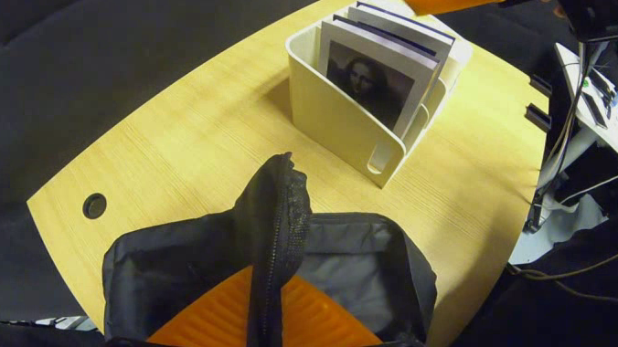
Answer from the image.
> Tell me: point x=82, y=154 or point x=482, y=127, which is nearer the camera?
point x=82, y=154
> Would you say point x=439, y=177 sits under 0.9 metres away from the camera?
yes
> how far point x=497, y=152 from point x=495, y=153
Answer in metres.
0.011
